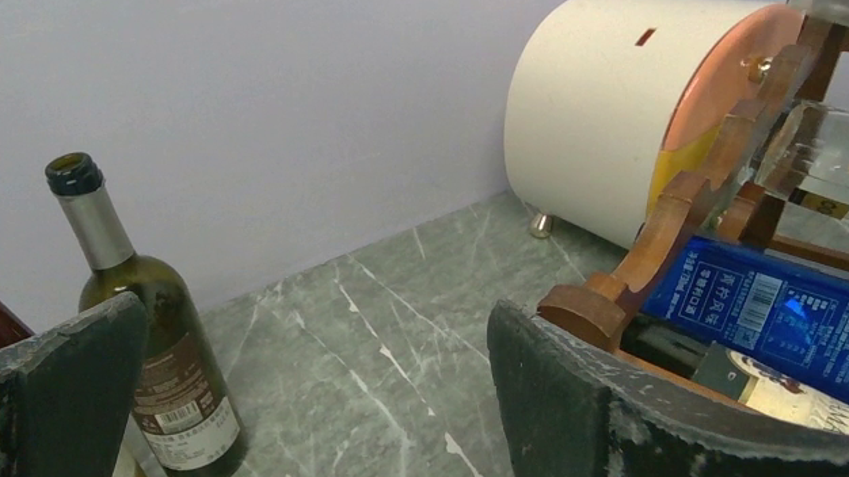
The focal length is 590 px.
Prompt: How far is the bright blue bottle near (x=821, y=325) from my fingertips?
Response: ~29.1 cm

